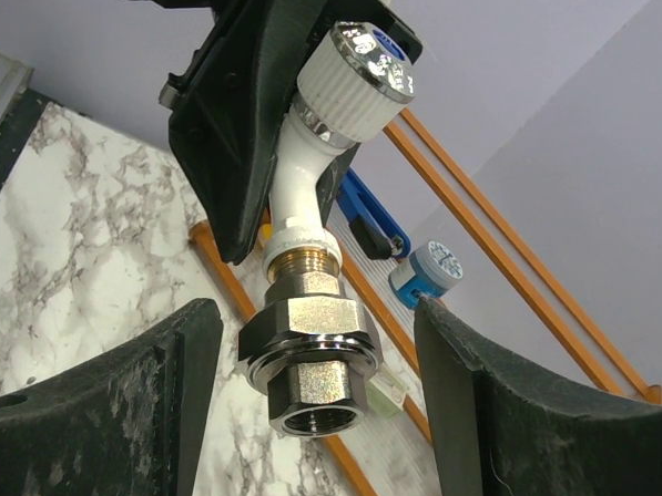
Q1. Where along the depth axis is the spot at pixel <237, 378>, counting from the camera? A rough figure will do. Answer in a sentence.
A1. It's 564 millimeters away.

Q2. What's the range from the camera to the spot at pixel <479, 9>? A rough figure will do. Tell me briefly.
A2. 723 millimeters.

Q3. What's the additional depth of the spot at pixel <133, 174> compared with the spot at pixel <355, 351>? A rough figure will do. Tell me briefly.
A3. About 547 millimeters further away.

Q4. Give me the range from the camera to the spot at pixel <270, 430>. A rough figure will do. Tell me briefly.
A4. 545 millimeters, roughly.

